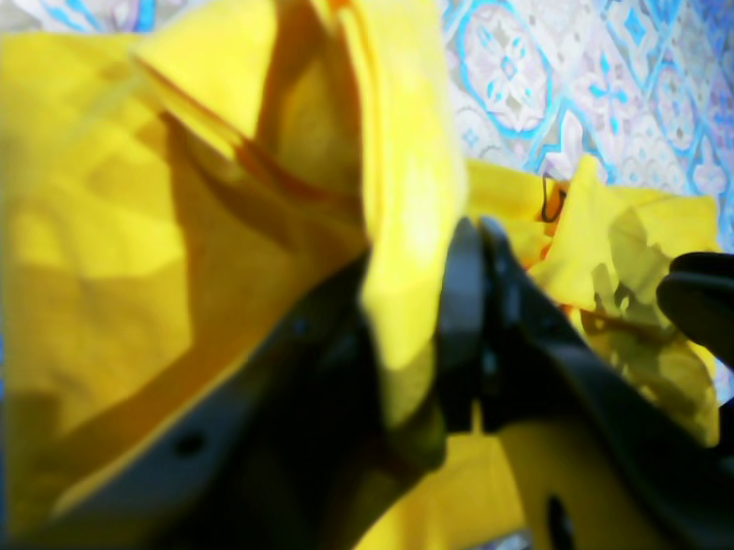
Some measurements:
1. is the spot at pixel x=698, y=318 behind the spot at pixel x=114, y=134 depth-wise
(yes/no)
yes
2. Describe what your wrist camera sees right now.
A piece of bright yellow fabric, possibly a garment, lies on a patterned surface, with part of it bunched up close to the camera. Dark, blurry gripper parts reach in from the bottom and appear to be holding a fold of the cloth. Another dark piece is visible at the right edge.
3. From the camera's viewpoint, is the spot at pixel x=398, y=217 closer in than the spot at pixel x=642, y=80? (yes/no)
yes
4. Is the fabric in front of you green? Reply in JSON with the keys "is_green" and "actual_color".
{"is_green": false, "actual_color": "yellow"}
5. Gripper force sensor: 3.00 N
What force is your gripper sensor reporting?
3.00 N
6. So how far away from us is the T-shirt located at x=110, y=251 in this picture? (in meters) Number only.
0.179
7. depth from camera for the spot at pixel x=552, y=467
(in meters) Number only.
0.077
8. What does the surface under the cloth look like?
Light with blue, tile-like patterns
